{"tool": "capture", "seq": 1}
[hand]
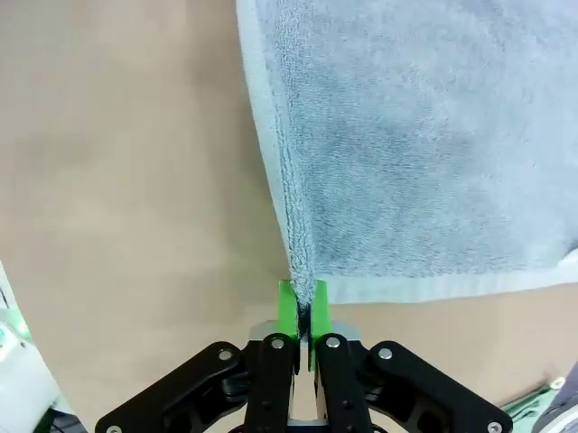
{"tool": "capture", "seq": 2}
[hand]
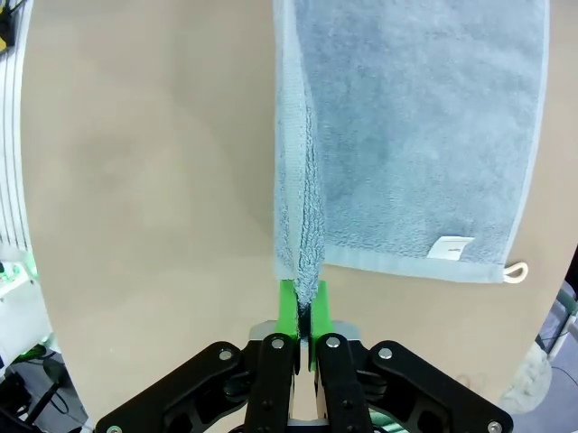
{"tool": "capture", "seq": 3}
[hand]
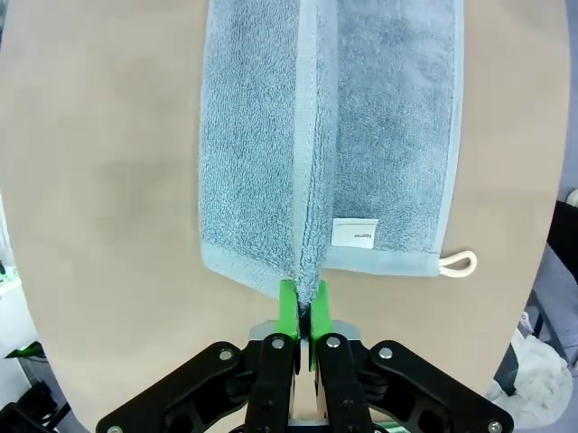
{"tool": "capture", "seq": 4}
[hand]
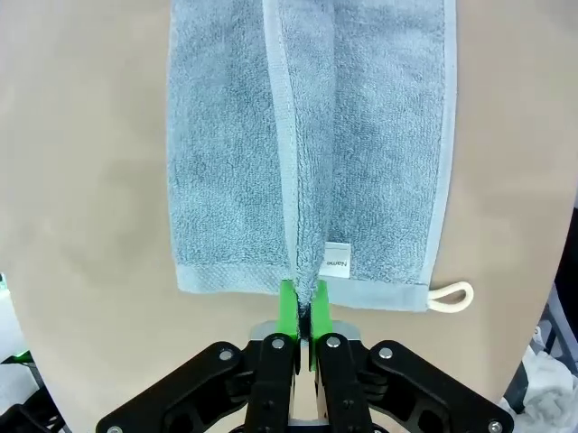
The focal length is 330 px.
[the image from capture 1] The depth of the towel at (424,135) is 0.153 meters.
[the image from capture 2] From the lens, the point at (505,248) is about 0.255 meters away.
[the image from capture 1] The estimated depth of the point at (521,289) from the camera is 0.205 meters.
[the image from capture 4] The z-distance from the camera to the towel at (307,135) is 0.140 meters.
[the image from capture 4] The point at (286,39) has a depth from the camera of 0.128 meters.
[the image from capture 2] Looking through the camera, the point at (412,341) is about 0.295 meters away.
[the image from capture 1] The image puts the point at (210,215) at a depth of 0.164 meters.
